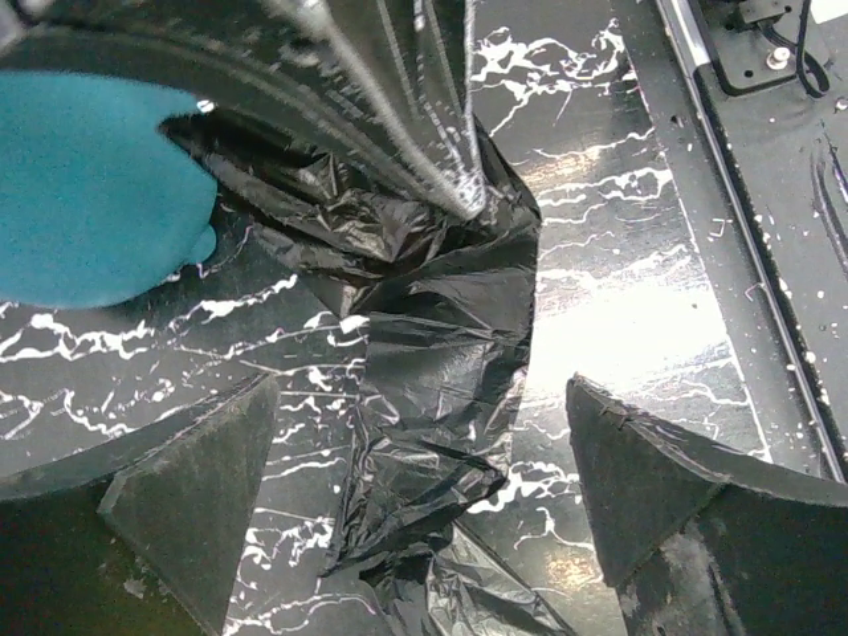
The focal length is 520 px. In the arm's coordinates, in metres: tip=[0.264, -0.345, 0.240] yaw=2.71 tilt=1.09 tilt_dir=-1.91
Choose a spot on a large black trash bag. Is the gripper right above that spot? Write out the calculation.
Large black trash bag: at (475, 350)
Where the gripper would land: (479, 417)
Gap right in the picture ≈ -0.002 m
Gap up in the picture ≈ 0.047 m
Picture right, in the arm's axes = (cos(yaw), sin(yaw)) = (cos(2.71), sin(2.71)) = (-0.908, 0.418)
Picture up, in the arm's axes = (-sin(yaw), cos(yaw)) = (-0.418, -0.908)
Move = gap right × picture right + gap up × picture up = -0.002 × (-0.908, 0.418) + 0.047 × (-0.418, -0.908) = (-0.018, -0.044) m
Goal = tip + move = (0.264, -0.345) + (-0.018, -0.044) = (0.246, -0.389) m
Length of the move = √((-0.018)² + (-0.044)²) = 0.048 m
Lined up (within 0.02 m)? 0.048 ≥ 0.02, so no
